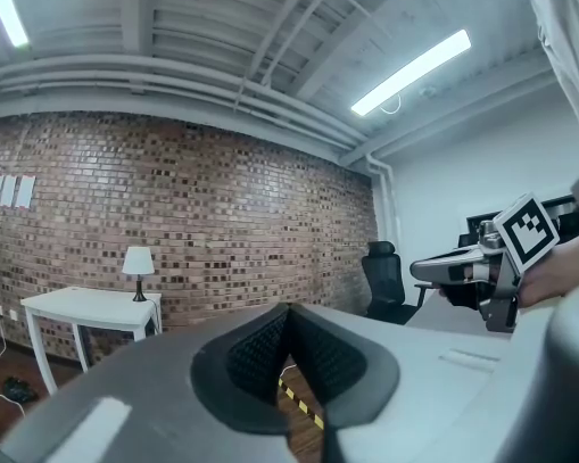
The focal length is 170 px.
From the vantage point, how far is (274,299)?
168.0 cm

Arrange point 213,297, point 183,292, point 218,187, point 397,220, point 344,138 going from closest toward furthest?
point 183,292 < point 213,297 < point 218,187 < point 344,138 < point 397,220

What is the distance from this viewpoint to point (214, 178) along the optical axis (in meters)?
1.49

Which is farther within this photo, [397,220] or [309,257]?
[397,220]

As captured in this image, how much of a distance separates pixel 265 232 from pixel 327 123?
1552 mm

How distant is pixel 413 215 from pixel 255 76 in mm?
2724

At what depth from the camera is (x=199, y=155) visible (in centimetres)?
142.9

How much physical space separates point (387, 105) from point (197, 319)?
337.5cm

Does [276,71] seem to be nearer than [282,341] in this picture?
No

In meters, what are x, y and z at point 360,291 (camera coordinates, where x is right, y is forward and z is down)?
(1.037, 2.382, 0.901)

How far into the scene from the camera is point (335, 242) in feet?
7.26

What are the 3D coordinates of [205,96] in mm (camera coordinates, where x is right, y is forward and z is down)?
(-806, 1248, -1281)

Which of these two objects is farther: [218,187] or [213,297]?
[218,187]

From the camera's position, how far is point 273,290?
1.69m

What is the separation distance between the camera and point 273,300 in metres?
1.67

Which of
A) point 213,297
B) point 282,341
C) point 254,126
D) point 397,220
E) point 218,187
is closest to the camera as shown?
point 282,341

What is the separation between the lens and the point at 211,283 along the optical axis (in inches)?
54.53

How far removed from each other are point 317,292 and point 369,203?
1.79m

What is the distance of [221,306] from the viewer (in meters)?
1.41

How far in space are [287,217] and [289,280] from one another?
67.6cm

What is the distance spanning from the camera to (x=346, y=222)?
238.2 cm

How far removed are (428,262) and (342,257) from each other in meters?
2.15

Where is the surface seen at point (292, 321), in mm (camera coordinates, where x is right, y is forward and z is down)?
(2, 102, 57)
